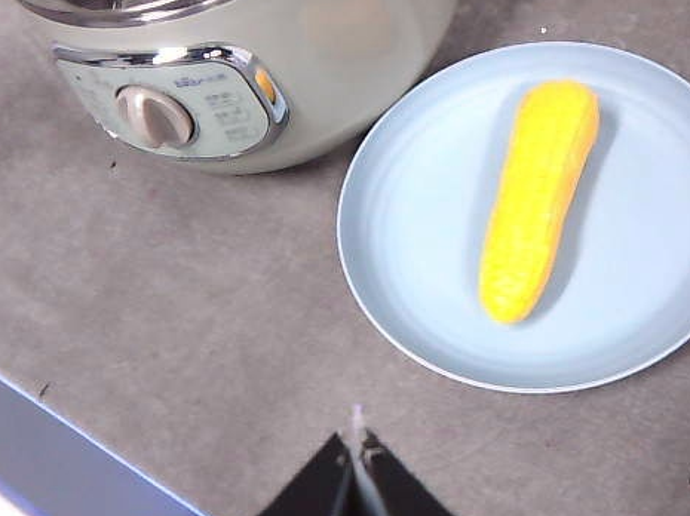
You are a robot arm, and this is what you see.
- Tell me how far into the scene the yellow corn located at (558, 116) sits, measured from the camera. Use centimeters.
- The camera is 33.3 cm from the yellow corn located at (558, 116).
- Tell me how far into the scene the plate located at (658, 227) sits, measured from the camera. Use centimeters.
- The camera is 33.4 cm from the plate located at (658, 227).
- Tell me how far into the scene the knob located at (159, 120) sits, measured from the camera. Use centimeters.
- The camera is 34.1 cm from the knob located at (159, 120).
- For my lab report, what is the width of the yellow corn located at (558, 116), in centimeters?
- 3.4 cm wide.
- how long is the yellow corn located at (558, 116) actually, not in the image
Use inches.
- 5.1 in or so.
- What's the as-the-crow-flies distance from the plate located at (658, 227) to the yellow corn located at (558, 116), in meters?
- Best guess: 0.074 m.
